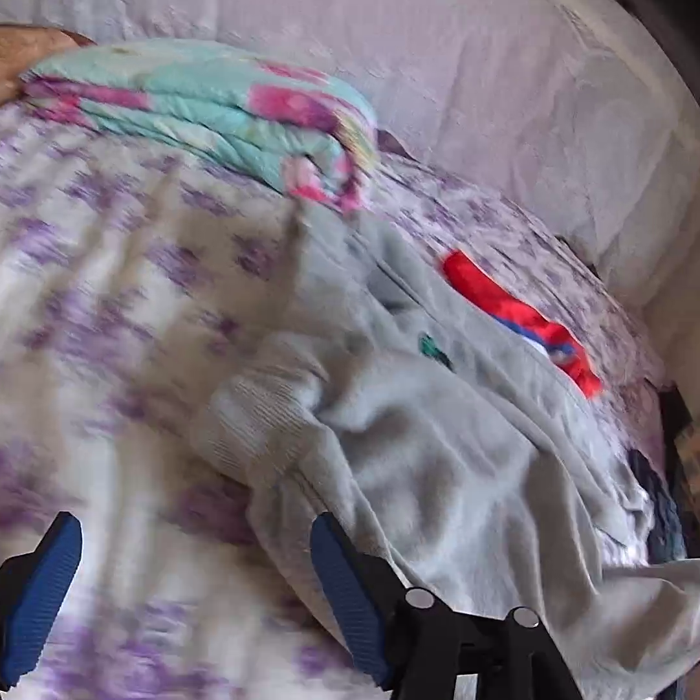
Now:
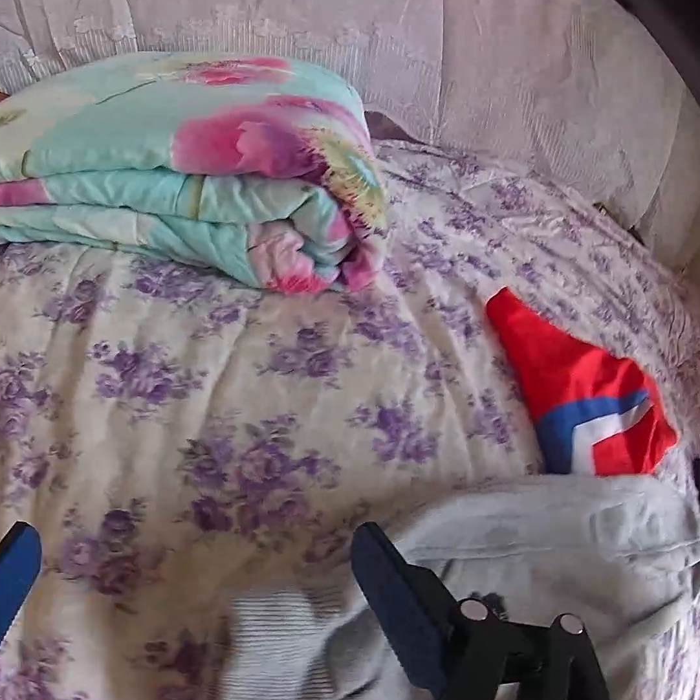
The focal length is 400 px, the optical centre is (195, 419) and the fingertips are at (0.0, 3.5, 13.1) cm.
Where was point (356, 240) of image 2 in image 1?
[352, 176]
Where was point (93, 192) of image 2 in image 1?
[184, 110]
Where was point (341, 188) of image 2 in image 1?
[348, 141]
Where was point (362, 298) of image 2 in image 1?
[350, 216]
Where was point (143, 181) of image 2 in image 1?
[220, 111]
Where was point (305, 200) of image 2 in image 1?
[324, 145]
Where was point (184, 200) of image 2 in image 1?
[243, 129]
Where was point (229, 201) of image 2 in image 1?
[273, 135]
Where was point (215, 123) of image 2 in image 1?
[276, 89]
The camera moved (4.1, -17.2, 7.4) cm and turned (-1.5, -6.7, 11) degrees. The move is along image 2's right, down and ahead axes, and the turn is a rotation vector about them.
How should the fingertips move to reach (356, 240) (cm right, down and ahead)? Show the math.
Same point in image 1: (352, 176)
Lens distortion: too large to triangulate
Depth by eye ≈ 24.7 cm
Right of the camera ≈ 11.5 cm
Down from the camera ≈ -12.7 cm
From the fingertips = (right, down, depth) - fingertips = (11.5, -12.7, 24.7) - (0.0, 3.5, 13.1) = (11.5, -16.2, 11.6) cm
If I closed now, would that point be between the fingertips? no
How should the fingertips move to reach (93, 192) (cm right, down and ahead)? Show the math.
Same point in image 1: (184, 110)
Lens distortion: too large to triangulate
Depth by eye ≈ 26.0 cm
Right of the camera ≈ -7.7 cm
Down from the camera ≈ -17.2 cm
From the fingertips = (right, down, depth) - fingertips = (-7.7, -17.2, 26.0) - (0.0, 3.5, 13.1) = (-7.7, -20.7, 12.9) cm
If I closed now, would that point be between the fingertips? no
